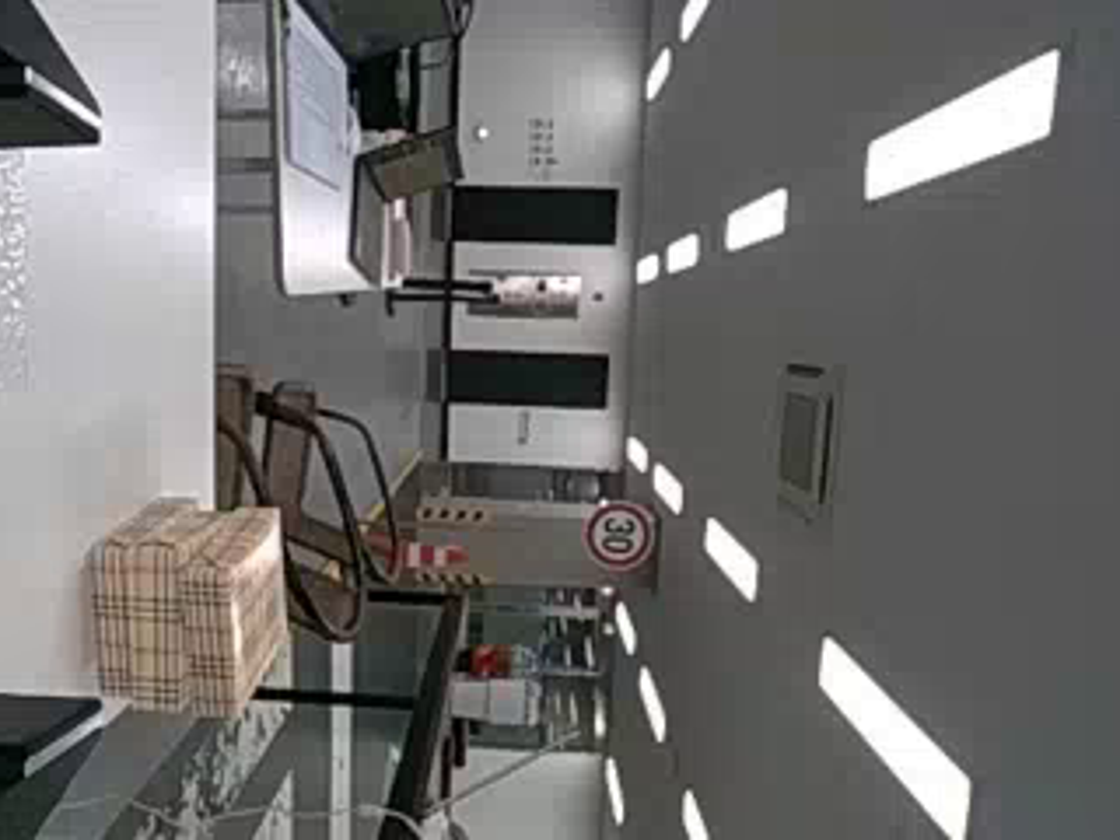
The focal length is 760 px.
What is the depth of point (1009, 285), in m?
2.600
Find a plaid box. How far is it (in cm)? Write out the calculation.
Pixel: (236, 572)
Edges: (229, 517), (242, 709)
Size in pixels = sqrt((242 - 229)**2 + (709 - 517)**2) = 192 px
True size ~ 12.4 cm
Depth = focal length * true size / size in pixels = 760 * 12.4 / 192 = 49.1 cm
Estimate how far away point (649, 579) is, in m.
7.947
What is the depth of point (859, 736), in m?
3.502
